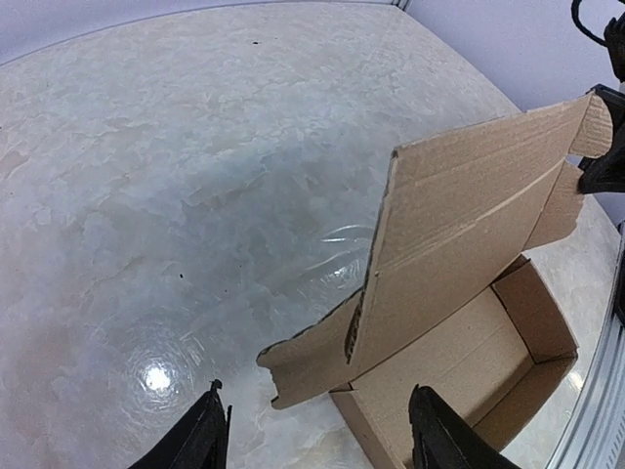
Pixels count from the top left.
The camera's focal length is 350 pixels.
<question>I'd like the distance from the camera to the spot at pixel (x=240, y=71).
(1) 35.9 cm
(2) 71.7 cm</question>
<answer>(1)</answer>
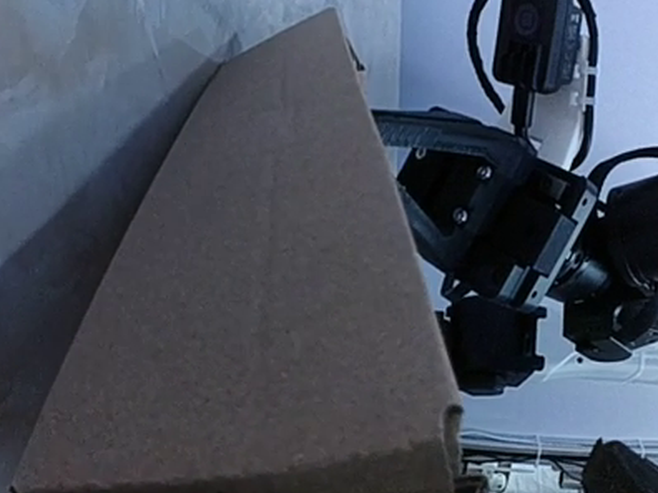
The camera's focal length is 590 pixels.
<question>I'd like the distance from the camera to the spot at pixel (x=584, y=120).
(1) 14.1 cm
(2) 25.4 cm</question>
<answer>(2)</answer>
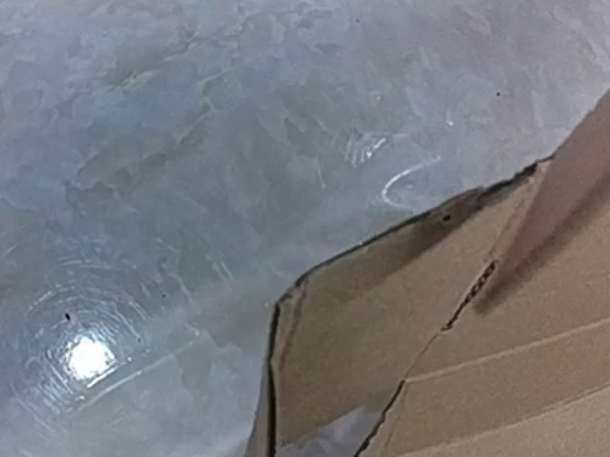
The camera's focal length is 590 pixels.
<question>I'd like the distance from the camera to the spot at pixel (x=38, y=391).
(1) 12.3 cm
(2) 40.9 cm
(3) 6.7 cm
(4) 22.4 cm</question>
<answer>(4)</answer>
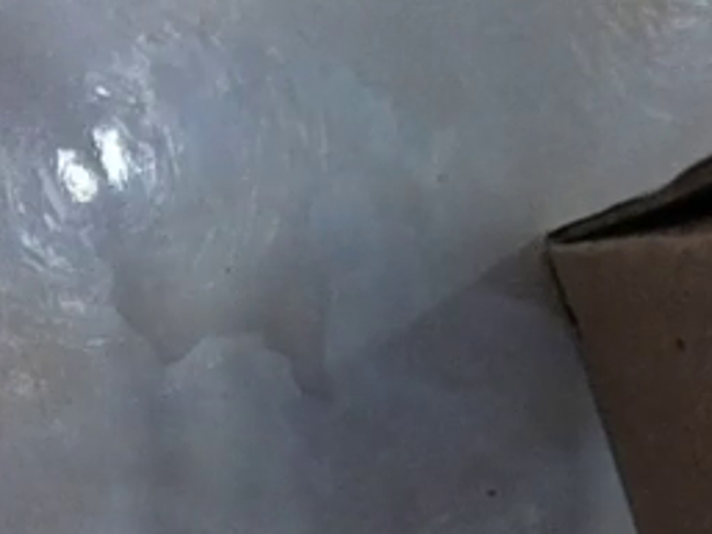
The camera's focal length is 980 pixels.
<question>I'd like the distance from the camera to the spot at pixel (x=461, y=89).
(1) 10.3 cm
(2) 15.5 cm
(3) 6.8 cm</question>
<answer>(1)</answer>
